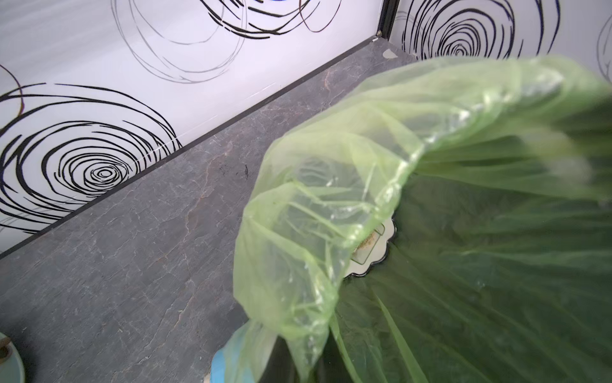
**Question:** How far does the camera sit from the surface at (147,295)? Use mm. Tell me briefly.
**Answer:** Roughly 331 mm from the viewpoint.

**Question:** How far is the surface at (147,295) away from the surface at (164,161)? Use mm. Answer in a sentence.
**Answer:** The distance is about 251 mm.

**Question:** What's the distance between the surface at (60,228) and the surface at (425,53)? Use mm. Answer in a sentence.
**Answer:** They're about 893 mm apart.

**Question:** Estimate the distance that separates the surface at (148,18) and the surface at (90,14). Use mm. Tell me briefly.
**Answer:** roughly 65 mm

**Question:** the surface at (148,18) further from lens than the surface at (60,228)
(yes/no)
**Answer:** No.

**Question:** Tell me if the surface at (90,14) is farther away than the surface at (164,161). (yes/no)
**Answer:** No.

